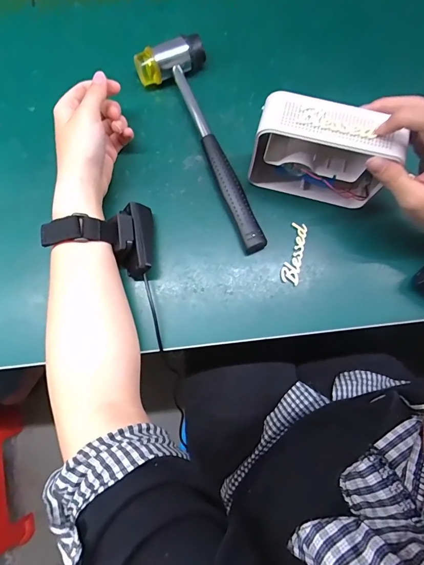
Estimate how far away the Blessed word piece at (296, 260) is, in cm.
34.8
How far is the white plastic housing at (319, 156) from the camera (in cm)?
31.5
